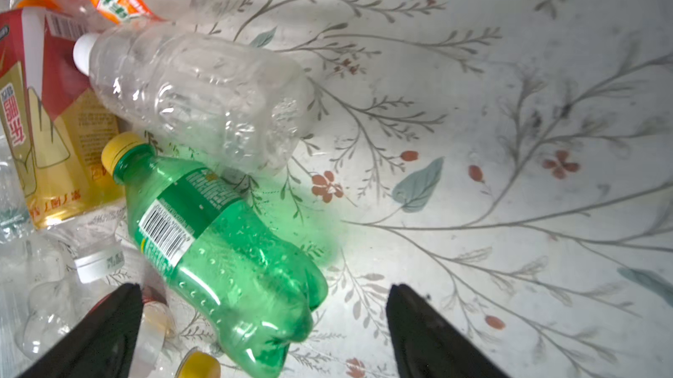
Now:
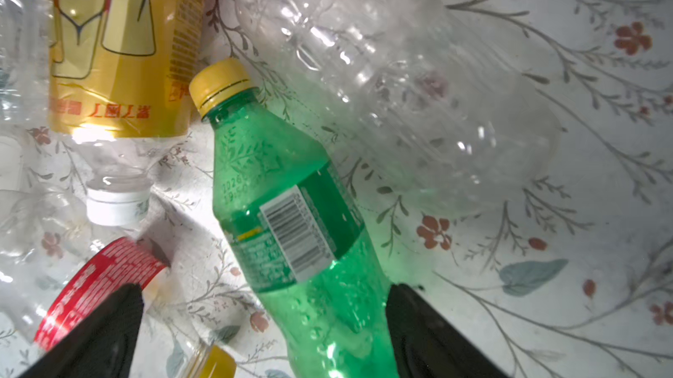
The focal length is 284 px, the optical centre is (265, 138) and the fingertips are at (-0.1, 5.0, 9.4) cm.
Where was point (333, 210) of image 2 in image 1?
[190, 204]
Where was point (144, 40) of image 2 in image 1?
[60, 151]
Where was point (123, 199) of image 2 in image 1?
[95, 258]
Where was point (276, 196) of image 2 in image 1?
[145, 212]
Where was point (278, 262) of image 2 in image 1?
[160, 257]
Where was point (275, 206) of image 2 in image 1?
[146, 219]
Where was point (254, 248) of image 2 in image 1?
[148, 254]
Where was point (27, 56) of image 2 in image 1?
[18, 193]
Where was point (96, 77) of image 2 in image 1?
[41, 187]
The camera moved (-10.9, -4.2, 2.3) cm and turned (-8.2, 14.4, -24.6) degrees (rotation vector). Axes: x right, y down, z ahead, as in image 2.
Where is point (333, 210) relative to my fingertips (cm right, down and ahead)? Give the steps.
Same point in image 1: (190, 204)
Lens distortion: small
Without the rotation = (190, 204) rotated by (8.2, -14.4, 24.6) degrees = (95, 112)
Disparity in x = 95 − 333 = -238 px
Pixels from centre = 95 − 265 = -170 px
Depth = (focal length × move right − pixels from centre × move ahead) / disparity = (284 × (-10.9) − (-170) × 2.3) / (-238) = (-3095.6 − (-391)) / (-238) = -2704.6 / (-238) = 11.4 cm
Right of the camera ≈ 2.7 cm
Down from the camera ≈ 2.7 cm
Offset = (right, down, depth) − fingertips = (2.7, 2.7, 11.4) − (-0.1, 5.0, 9.4) = (2.8, -2.3, 2.0) cm
Between the fingers? no
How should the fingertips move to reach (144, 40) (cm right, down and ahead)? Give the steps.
Same point in image 1: (60, 151)
Lens distortion: small
Without the rotation = (60, 151) rotated by (8.2, -14.4, 24.6) degrees = (-55, -22)
Disparity in x = -55 − 144 = -199 px
Pixels from centre = -55 − 265 = -320 px
Depth = (focal length × move right − pixels from centre × move ahead) / disparity = (284 × (-10.9) − (-320) × 2.3) / (-199) = (-3095.6 − (-736)) / (-199) = -2359.6 / (-199) = 11.9 cm
Right of the camera ≈ -5.1 cm
Down from the camera ≈ -3.8 cm
Offset = (right, down, depth) − fingertips = (-5.1, -3.8, 11.9) − (-0.1, 5.0, 9.4) = (-5.0, -8.8, 2.5) cm
Between the fingers? no
